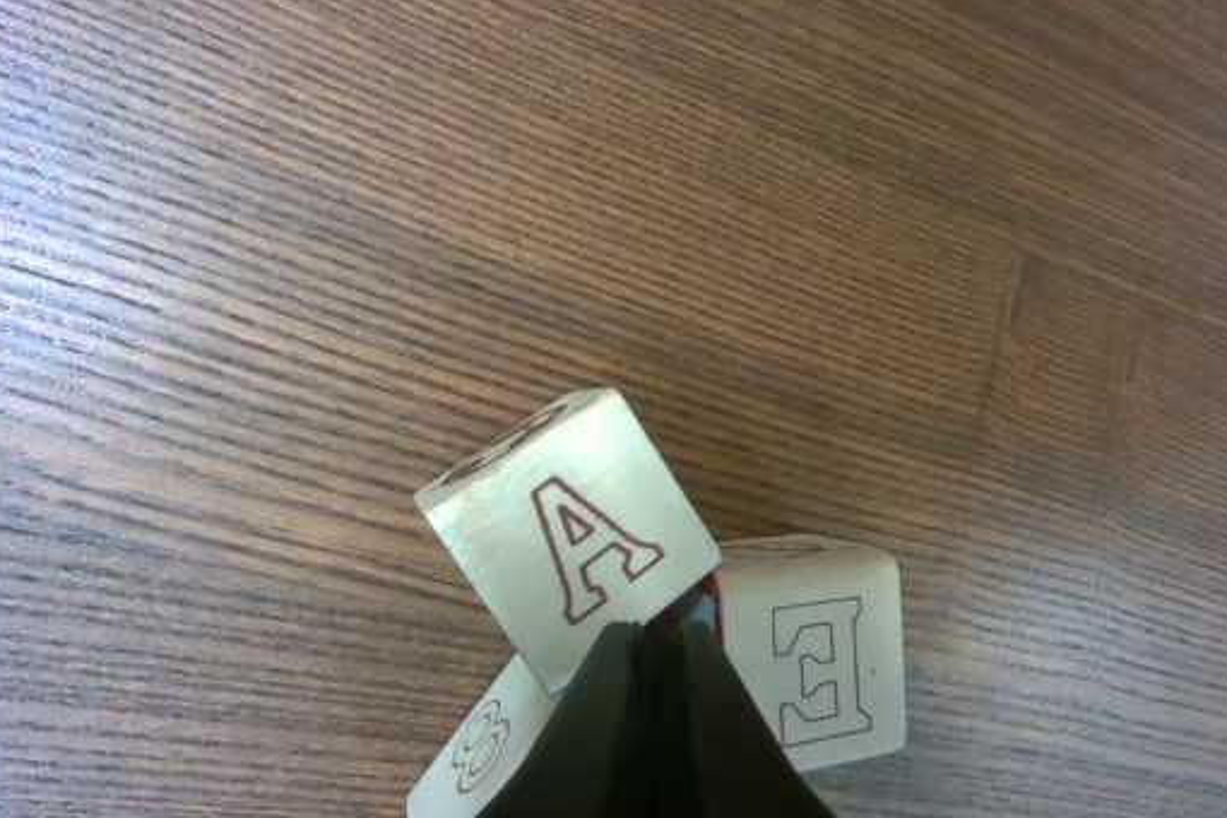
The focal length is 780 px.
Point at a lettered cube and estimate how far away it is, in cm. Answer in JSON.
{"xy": [564, 520], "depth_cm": 10.2}
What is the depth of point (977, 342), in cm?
16.5
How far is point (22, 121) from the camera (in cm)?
11.0
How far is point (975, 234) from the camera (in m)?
0.167
